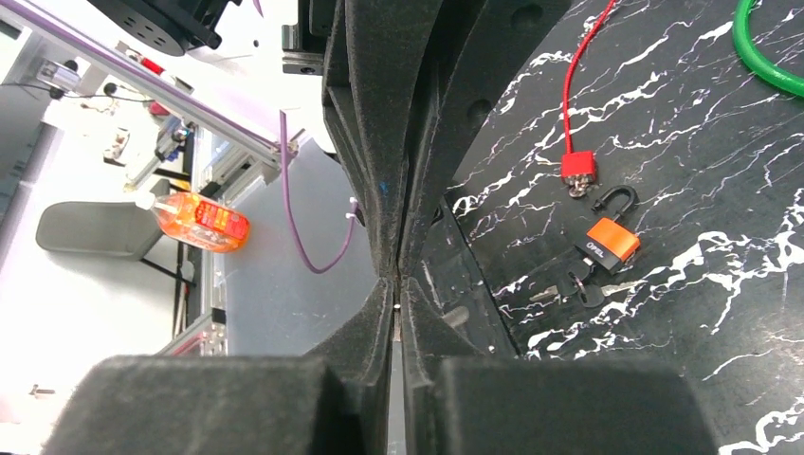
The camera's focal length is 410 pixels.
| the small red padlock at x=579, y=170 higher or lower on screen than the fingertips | Higher |
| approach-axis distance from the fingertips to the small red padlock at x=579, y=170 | 24.9 cm |
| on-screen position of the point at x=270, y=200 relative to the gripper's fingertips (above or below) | Above |
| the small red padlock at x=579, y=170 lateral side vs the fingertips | Right |
